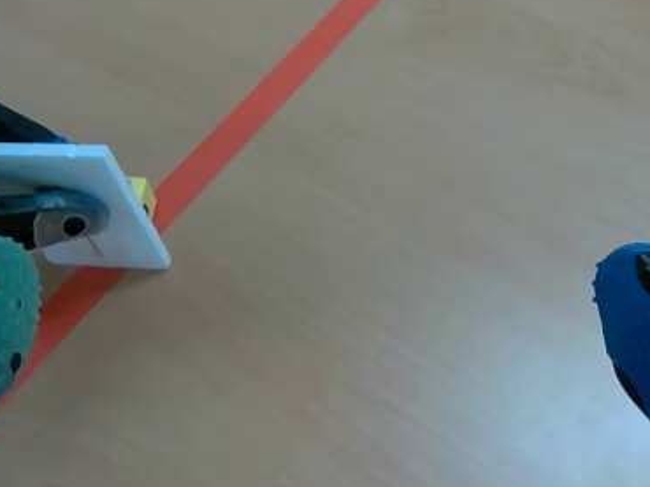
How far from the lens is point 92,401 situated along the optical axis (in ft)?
0.990

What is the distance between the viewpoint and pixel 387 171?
360 millimetres

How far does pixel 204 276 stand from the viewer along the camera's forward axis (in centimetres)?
33.1

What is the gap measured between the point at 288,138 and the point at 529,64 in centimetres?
15.0

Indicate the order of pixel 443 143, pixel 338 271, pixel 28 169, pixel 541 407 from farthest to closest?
pixel 443 143
pixel 338 271
pixel 541 407
pixel 28 169

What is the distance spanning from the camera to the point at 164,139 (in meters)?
0.376

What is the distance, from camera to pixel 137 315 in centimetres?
32.2

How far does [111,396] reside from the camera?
0.992 ft

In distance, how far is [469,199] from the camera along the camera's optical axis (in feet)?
1.146

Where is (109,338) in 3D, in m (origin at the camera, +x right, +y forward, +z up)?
(-0.096, 0.317, -0.043)

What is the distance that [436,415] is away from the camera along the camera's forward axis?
0.292m

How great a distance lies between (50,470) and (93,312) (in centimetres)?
7.1

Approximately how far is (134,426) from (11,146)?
123 millimetres

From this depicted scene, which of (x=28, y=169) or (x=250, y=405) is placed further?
(x=250, y=405)

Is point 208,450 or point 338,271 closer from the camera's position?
point 208,450

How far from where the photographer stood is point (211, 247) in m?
0.340

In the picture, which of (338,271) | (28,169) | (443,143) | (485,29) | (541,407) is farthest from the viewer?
(485,29)

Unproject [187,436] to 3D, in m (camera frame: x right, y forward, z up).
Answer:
(-0.057, 0.292, -0.081)

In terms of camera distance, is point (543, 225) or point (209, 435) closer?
point (209, 435)

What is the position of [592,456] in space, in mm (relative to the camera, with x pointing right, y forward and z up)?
(113, 280, -90)

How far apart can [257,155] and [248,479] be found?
16.7cm

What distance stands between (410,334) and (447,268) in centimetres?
4.0

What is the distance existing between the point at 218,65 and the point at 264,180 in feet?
0.286
